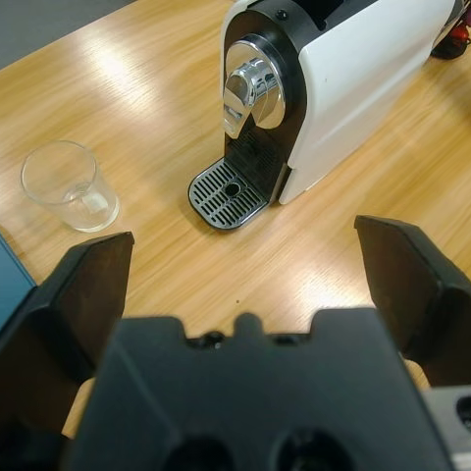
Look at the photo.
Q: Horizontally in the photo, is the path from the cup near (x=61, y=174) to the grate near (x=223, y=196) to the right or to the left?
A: Right.
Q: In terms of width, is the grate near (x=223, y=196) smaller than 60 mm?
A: No.
